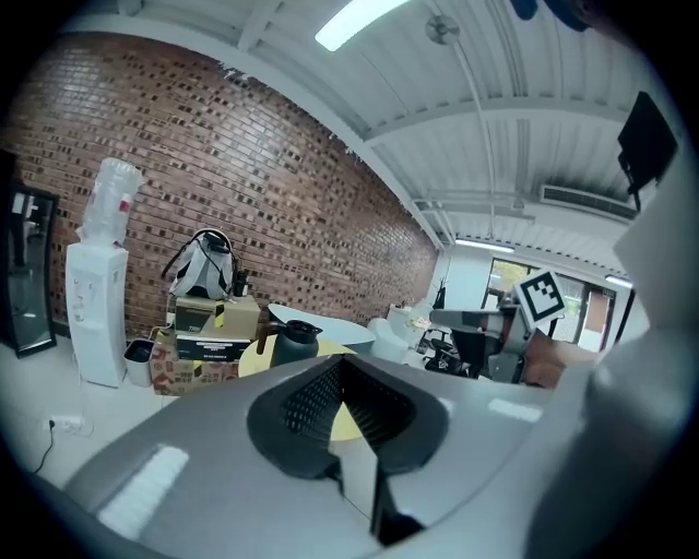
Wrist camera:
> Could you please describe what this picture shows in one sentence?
A fisheye view from a gripper shows its dark jaws in front of a room with a patterned wall, a water dispenser, stacked boxes, a dark pot and another device bearing a black-and-white square marker.
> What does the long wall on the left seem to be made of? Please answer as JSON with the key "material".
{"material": "brick"}
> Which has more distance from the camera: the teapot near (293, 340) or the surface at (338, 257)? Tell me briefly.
The surface at (338, 257), by depth.
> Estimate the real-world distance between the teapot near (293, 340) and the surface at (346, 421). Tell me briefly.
My estimate is 0.9 feet.
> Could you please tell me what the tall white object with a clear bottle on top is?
It is a water dispenser.
